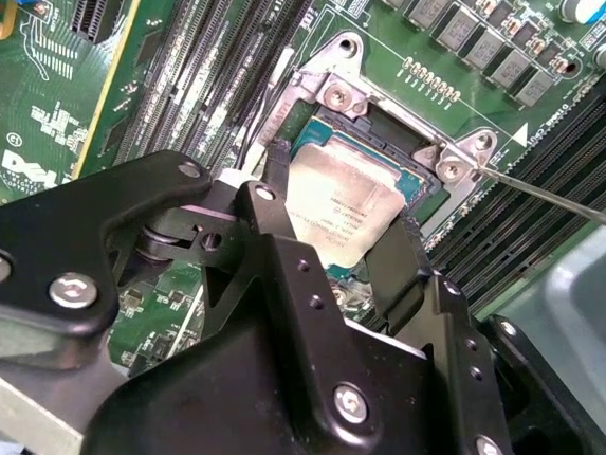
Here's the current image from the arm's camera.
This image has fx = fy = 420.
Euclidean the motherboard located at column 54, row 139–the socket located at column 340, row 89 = 10.1 cm
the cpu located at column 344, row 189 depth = 14.3 cm
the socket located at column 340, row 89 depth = 12.8 cm
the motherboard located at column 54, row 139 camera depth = 14.7 cm
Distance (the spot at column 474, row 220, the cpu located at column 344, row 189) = 5.5 cm
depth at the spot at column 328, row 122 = 13.6 cm
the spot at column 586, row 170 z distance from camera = 14.3 cm
